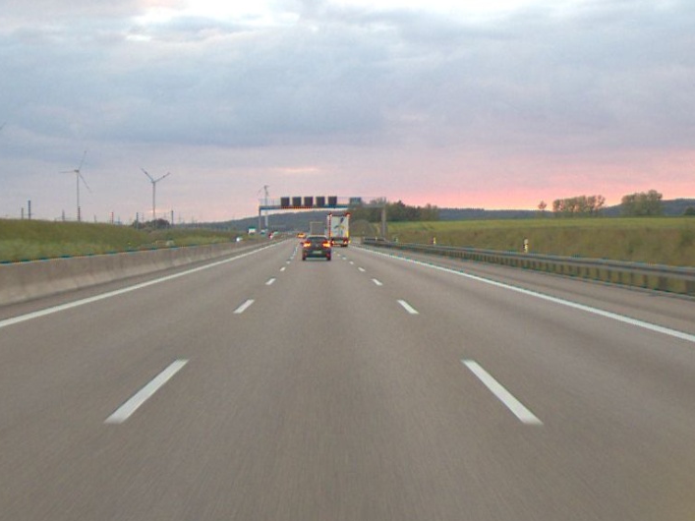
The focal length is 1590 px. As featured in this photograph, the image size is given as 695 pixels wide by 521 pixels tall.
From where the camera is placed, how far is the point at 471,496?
939cm

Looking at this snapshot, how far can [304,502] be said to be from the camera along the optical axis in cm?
909

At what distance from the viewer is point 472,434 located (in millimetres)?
12260

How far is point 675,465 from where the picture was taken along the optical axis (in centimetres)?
1075

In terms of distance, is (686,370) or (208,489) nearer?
(208,489)

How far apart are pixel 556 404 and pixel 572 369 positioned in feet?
13.1

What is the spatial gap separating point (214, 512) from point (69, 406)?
5645 millimetres

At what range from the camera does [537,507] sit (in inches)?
355

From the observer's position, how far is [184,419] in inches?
520

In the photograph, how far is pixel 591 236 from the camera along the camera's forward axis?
242 feet

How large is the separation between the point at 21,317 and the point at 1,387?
1271cm

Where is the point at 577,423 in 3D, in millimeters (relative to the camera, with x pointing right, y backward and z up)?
(1886, -13014, -1275)

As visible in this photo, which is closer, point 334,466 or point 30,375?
point 334,466

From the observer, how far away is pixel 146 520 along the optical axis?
27.9 feet

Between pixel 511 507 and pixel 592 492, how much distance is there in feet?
2.59

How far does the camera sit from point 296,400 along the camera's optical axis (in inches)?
580

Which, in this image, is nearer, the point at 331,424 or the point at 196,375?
the point at 331,424

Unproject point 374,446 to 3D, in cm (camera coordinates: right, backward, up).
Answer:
(19, -1160, -129)

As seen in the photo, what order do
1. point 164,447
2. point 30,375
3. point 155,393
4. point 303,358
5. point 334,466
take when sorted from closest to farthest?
point 334,466 → point 164,447 → point 155,393 → point 30,375 → point 303,358

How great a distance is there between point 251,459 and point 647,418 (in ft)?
13.5

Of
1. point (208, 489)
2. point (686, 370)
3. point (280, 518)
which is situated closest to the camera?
point (280, 518)

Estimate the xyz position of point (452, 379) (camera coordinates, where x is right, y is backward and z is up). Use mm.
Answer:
(1123, -16885, -1208)

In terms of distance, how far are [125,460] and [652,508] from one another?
3.71 meters
